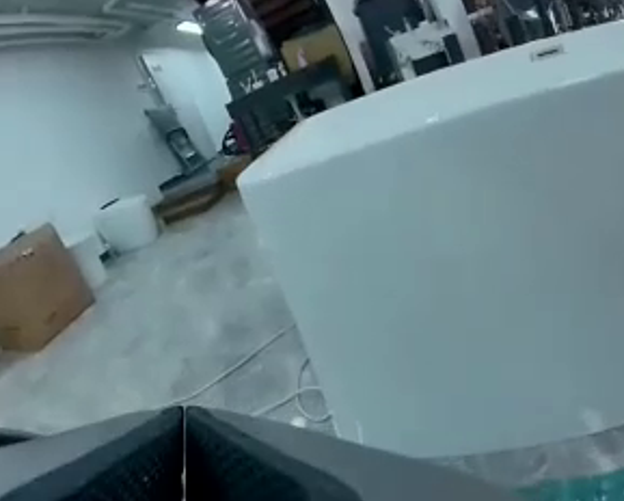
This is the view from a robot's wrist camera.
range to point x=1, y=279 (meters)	1.2
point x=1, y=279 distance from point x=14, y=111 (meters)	1.9
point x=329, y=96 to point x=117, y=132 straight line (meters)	2.5
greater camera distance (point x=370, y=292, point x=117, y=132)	point x=117, y=132
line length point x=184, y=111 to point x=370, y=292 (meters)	5.3
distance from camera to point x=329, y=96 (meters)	3.1
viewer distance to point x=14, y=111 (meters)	2.0
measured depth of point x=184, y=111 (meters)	4.7
